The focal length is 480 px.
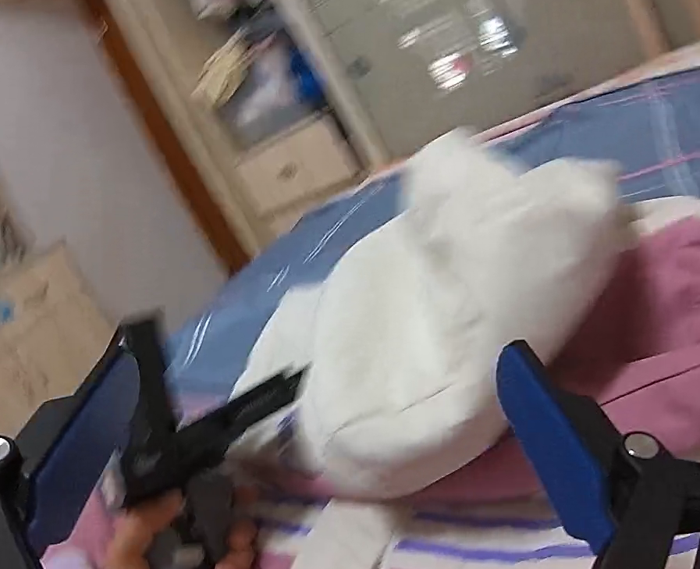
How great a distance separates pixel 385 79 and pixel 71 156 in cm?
170.7

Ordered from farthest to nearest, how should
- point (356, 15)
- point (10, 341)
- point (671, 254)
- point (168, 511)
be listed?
1. point (10, 341)
2. point (356, 15)
3. point (168, 511)
4. point (671, 254)

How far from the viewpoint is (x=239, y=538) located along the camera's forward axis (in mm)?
255

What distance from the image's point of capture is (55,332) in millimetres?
1499

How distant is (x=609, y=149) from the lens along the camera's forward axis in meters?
0.564

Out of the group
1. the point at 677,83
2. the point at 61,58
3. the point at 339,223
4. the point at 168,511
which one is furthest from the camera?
the point at 61,58

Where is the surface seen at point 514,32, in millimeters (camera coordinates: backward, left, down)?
(-919, -374, -542)

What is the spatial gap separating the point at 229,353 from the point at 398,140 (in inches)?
32.45

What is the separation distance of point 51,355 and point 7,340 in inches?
6.87

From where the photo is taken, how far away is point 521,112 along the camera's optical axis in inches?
40.22

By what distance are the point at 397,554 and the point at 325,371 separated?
10.4 centimetres

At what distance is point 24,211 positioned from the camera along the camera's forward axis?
5.953 ft

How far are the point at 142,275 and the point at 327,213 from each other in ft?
5.061

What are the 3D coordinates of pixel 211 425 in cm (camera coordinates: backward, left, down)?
(-26.6, 7.9, 8.4)

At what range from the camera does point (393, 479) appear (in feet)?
0.638

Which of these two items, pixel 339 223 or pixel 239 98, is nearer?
pixel 339 223

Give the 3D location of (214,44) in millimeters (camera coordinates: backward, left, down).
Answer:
(-1556, 492, -863)

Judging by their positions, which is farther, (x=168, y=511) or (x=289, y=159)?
(x=289, y=159)

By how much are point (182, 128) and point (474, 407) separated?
5.143ft

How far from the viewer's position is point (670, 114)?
1.779ft

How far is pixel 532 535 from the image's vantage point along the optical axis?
18.5 centimetres

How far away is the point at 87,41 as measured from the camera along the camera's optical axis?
2.134 meters

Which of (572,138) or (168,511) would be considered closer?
(168,511)
